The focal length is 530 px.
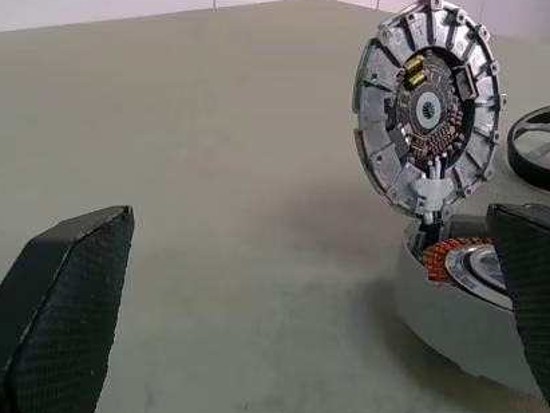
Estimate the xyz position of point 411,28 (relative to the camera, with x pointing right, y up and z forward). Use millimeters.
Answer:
(48, 63, 185)

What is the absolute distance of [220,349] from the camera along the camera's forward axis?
20.2cm

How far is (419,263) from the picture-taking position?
189 mm

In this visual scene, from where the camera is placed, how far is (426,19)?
187mm

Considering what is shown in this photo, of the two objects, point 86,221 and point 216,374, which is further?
point 216,374

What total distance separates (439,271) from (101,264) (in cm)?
13.0

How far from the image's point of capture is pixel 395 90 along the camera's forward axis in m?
0.191

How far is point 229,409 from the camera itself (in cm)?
17.9

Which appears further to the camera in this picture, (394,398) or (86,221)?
(394,398)

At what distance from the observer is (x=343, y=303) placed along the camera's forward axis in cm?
22.7

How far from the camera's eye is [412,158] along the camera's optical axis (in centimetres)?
20.0

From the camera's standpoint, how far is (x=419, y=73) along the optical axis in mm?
194

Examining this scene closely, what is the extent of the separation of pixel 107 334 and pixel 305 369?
0.120m

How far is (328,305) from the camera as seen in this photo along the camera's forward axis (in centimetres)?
22.6

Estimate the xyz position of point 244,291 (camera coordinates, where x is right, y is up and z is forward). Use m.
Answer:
(-0.014, -0.037, 0.231)

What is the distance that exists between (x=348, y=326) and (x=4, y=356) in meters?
0.171

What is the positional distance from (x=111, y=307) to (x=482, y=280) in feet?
0.418

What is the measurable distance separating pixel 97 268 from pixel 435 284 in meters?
0.125

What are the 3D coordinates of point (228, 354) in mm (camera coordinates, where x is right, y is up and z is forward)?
(-18, -56, 200)
